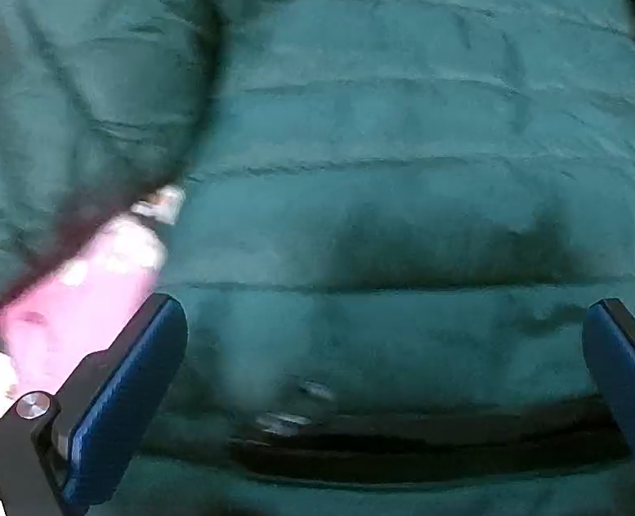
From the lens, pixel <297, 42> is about 20.1 cm away.
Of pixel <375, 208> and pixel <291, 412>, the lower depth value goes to pixel <291, 412>.
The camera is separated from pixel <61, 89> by 16.7 cm.
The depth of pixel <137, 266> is 17.9 cm.
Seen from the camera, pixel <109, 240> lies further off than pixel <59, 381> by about 3.2 cm.
